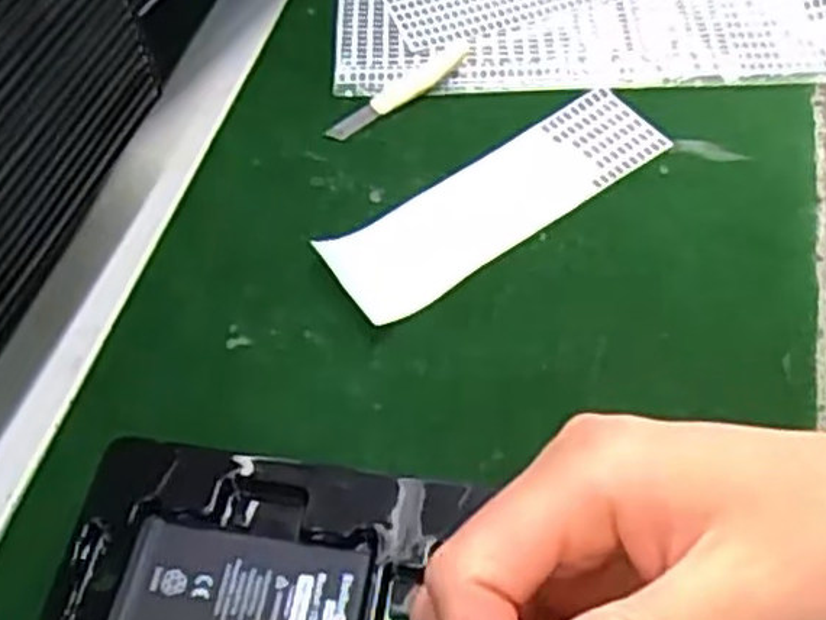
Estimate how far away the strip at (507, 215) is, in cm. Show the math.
Edges: (344, 290), (651, 124)
Physical size parallel to the image plane ≈ 16.9 cm
Size in the image = √((651 - 344)² + (290 - 124)²) = 349 px
Focal length ≈ 960 px
Depth = focal length · physical size / size in the image = 960 · 16.9 / 349 = 46.5 cm
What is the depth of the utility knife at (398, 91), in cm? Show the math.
Edges: (326, 136), (471, 50)
Physical size parallel to the image plane ≈ 8.8 cm
Size in the image = √((471 - 326)² + (136 - 50)²) = 169 px
Depth = focal length · physical size / size in the image = 960 · 8.8 / 169 = 50.0 cm
